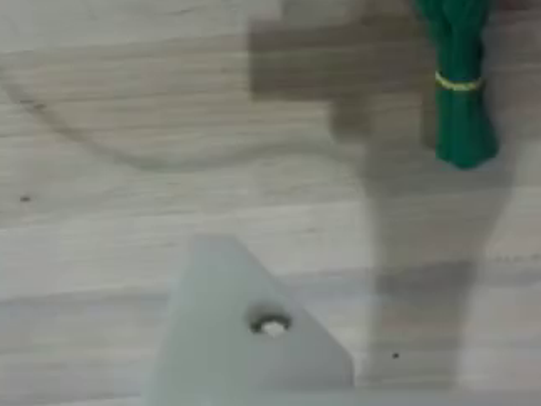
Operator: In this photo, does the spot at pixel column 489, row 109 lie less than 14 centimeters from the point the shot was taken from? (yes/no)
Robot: no
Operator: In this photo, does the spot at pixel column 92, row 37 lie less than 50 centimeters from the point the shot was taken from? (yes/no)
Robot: yes
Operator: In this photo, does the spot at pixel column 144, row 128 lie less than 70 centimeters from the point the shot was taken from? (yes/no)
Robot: yes
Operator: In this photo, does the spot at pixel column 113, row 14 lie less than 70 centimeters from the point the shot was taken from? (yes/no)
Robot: yes
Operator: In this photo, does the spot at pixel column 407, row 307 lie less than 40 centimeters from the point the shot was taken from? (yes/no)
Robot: yes
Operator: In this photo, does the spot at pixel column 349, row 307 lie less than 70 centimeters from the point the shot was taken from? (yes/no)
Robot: yes
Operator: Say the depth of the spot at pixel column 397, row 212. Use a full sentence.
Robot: From where the picture was taken, the spot at pixel column 397, row 212 is about 29.9 centimeters away.
